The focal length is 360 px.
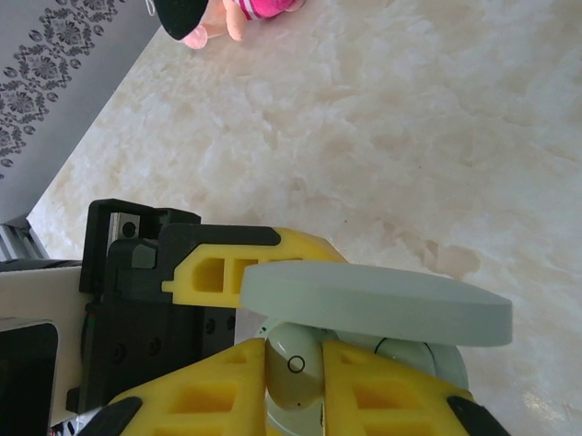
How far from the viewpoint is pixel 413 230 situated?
0.279 meters

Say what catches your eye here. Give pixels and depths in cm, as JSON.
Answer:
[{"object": "lid", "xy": [374, 302], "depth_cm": 6.7}, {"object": "pale green earbud", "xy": [296, 367], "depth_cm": 8.5}]

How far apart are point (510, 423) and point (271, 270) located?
0.734ft

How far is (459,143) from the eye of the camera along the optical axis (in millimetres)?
284

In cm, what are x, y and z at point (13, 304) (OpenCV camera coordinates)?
(-7.9, 2.5, 10.2)

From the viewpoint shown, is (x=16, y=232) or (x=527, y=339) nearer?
(x=527, y=339)

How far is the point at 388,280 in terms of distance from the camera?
3.11 inches

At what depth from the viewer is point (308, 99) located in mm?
366

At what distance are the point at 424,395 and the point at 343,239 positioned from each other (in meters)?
0.240

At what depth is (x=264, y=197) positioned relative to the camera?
352mm

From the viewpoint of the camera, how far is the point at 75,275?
12.4cm

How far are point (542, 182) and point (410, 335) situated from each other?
0.799 ft

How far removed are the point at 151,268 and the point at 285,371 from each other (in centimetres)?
5.7

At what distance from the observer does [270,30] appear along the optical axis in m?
0.422

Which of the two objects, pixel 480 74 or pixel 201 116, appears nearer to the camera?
pixel 480 74

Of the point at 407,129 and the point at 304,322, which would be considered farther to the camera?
the point at 407,129

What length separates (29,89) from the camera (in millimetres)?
508

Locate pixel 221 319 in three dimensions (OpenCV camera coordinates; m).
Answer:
(-0.029, 0.042, 0.150)
